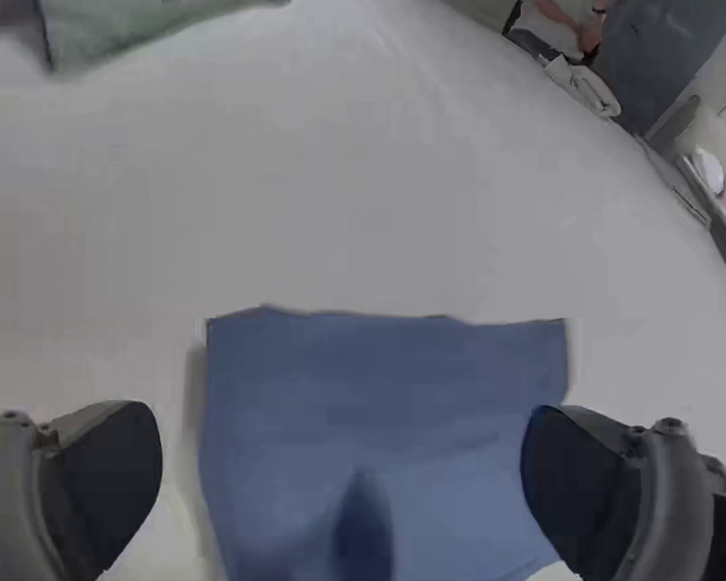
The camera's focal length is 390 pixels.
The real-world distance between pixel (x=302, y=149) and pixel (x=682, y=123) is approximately 328.7 cm.
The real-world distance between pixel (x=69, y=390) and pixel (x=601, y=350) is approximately 44.2 cm.
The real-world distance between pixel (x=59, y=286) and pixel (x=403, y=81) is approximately 48.5 cm.
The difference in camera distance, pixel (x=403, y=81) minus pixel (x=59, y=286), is 30.4 cm.
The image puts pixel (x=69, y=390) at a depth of 16.2 cm.
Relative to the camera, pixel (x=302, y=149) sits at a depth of 32.3 cm.
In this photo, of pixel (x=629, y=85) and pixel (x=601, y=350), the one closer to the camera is pixel (x=601, y=350).
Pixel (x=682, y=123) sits 211.4 cm from the camera.
